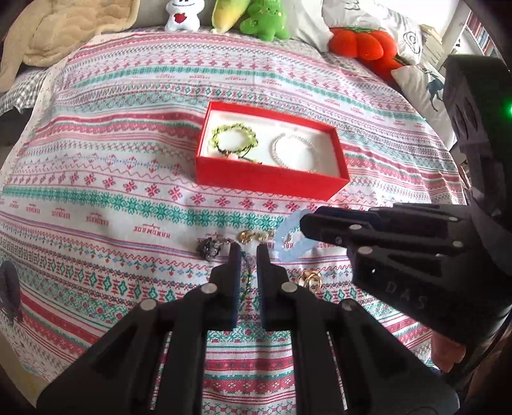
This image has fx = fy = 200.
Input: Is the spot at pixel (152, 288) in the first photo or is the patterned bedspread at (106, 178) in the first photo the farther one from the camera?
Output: the patterned bedspread at (106, 178) in the first photo
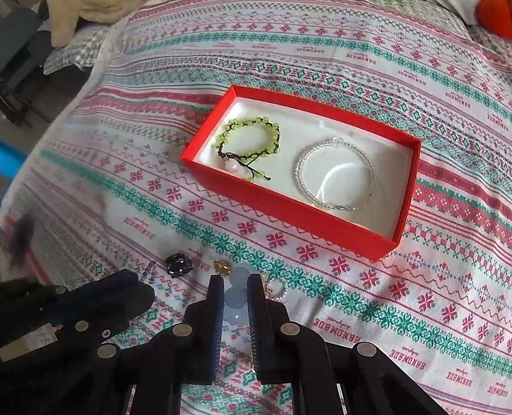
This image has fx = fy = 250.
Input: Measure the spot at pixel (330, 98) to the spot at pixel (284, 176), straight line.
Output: 120 mm
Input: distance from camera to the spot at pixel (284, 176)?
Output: 193 mm
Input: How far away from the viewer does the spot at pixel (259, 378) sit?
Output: 65 mm
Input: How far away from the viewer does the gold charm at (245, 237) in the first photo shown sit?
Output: 213 mm
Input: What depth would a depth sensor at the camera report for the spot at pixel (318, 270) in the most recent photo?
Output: 188 mm
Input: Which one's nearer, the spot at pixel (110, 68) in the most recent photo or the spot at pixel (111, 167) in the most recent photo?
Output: the spot at pixel (111, 167) in the most recent photo
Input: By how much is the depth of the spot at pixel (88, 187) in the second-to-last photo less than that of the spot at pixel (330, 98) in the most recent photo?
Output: 64 mm
